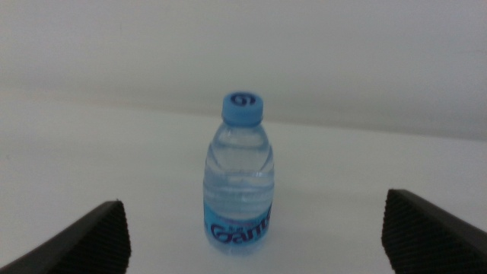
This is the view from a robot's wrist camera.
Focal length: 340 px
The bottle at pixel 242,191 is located 6 inches from the end effector's fingertips.
